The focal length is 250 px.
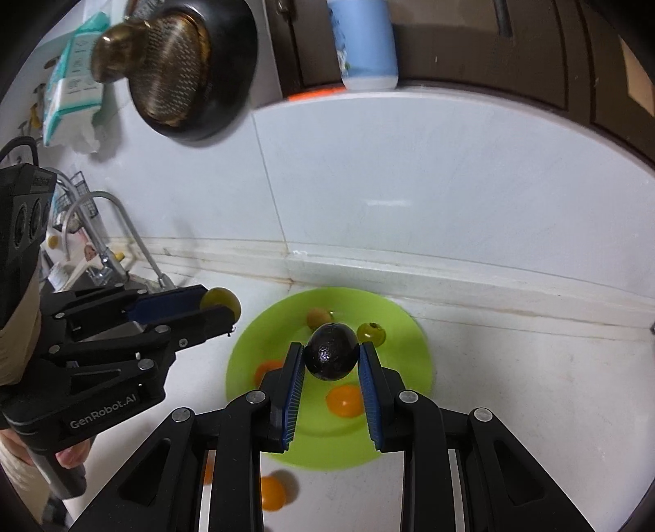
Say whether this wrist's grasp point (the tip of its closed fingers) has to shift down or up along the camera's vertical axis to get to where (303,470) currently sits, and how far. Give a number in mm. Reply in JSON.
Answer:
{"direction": "down", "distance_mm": 139}

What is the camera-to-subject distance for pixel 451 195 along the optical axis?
22.5 centimetres

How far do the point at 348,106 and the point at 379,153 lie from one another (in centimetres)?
5.6

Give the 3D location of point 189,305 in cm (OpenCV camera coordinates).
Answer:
(-9.4, 1.6, 15.0)

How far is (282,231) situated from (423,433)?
12.26 inches

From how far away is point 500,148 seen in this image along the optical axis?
6.75 inches

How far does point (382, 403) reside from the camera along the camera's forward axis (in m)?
0.075

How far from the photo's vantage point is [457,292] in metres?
0.289

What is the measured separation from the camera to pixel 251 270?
15.45 inches

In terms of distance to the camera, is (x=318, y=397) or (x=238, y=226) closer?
(x=318, y=397)

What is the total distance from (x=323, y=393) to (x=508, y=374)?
209 millimetres

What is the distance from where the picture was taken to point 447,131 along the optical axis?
0.601ft

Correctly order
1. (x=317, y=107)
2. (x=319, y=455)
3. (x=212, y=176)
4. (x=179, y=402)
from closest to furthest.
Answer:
(x=319, y=455), (x=317, y=107), (x=179, y=402), (x=212, y=176)

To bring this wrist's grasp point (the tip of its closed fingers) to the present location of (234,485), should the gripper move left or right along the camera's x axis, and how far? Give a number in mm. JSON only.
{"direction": "left", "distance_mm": 23}

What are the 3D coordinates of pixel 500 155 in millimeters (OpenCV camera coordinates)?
(160, -119, 176)

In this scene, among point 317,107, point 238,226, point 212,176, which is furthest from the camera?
point 238,226

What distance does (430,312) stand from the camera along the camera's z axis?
30.1cm

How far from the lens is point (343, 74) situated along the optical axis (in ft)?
0.614

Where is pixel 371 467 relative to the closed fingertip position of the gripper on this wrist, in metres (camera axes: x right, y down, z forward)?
(0.036, 0.131, 0.051)

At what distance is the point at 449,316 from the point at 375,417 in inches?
10.12

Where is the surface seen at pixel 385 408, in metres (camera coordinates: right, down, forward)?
(0.017, 0.041, 0.073)

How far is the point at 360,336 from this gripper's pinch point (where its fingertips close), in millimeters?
141

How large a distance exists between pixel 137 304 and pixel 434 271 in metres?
0.298

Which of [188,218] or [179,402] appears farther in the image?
[188,218]

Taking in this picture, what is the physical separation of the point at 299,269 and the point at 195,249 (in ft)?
0.720

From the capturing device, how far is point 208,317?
0.129m

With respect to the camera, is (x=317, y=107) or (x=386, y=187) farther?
(x=386, y=187)
